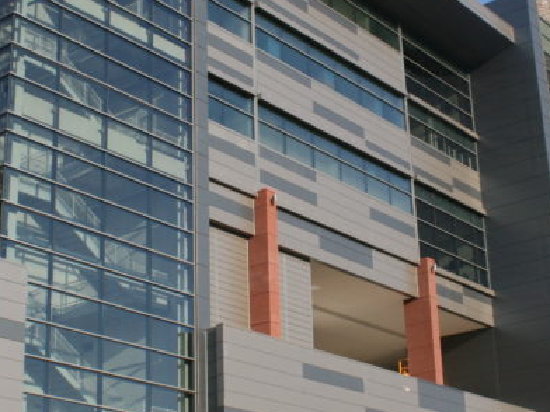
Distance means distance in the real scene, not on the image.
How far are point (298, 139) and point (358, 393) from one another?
38.7 ft

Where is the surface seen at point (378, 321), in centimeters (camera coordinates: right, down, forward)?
(538, 605, 6501)

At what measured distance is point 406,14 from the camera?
2600 inches

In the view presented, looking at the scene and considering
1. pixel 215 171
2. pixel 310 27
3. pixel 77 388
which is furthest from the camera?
pixel 310 27

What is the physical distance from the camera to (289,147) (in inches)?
2170

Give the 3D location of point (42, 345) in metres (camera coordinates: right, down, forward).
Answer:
(-7.46, 4.48, 39.52)

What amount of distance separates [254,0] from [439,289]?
17448mm

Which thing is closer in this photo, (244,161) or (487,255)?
(244,161)

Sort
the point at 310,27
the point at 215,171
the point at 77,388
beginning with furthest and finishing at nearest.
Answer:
the point at 310,27, the point at 215,171, the point at 77,388

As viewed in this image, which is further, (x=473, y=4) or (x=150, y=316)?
(x=473, y=4)

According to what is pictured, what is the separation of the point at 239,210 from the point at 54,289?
11.9 meters

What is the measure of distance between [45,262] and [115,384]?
15.8 feet

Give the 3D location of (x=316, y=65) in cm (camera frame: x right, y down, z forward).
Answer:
(197, -673, 5876)

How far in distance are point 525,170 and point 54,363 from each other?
117ft

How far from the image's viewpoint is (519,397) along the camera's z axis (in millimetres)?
63992

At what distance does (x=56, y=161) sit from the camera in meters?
42.1

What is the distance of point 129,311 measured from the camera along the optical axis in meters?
43.1

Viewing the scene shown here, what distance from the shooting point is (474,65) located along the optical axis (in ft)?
235

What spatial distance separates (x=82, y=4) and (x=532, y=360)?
1244 inches

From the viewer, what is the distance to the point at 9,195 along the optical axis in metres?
39.9

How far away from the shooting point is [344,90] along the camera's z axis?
6016cm

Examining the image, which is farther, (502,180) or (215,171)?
(502,180)

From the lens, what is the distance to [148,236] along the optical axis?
147 ft
